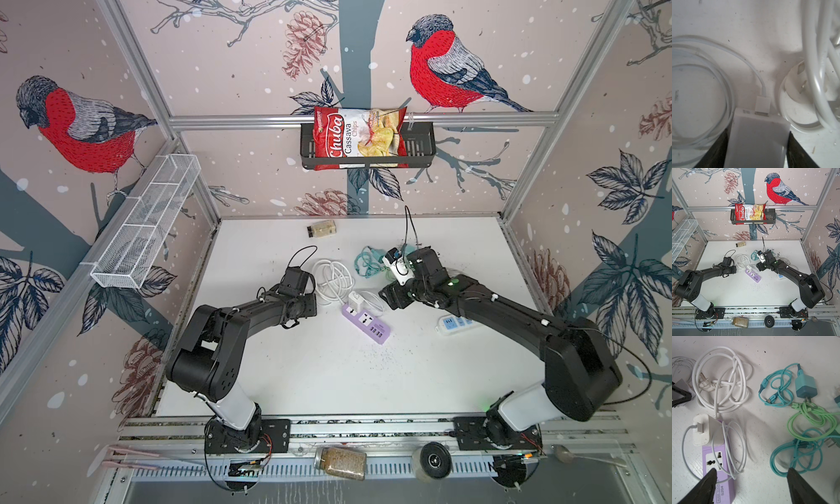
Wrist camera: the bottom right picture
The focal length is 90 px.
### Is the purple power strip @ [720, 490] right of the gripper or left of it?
left

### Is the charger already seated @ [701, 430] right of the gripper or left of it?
left

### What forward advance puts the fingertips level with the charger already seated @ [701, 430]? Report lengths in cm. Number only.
5.9

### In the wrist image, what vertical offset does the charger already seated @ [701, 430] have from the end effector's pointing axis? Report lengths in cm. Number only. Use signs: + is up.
+0.8

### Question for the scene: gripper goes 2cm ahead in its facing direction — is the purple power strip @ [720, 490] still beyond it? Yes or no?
Yes

